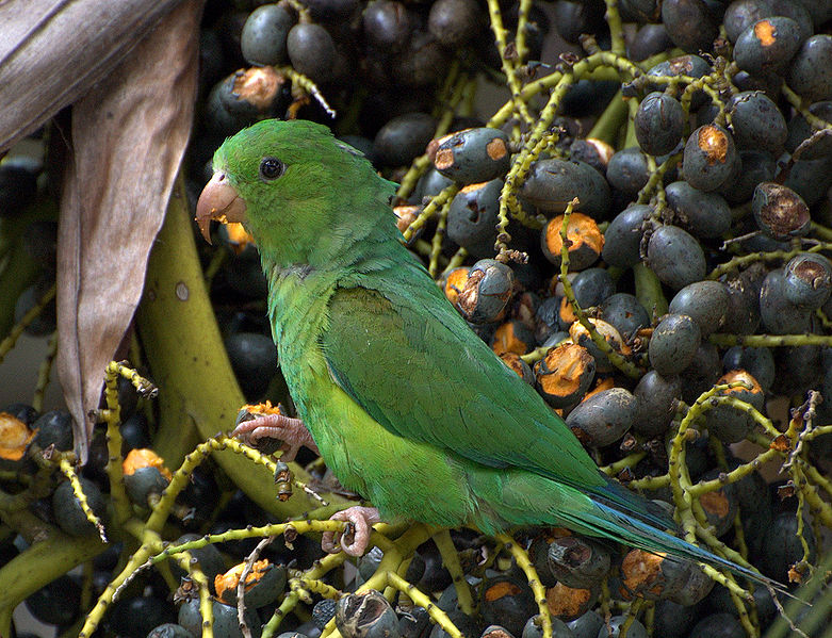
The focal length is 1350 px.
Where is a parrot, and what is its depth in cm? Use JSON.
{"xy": [401, 362], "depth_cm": 41.2}
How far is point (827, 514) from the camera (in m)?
0.386
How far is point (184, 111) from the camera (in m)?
0.443
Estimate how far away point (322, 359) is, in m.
0.416
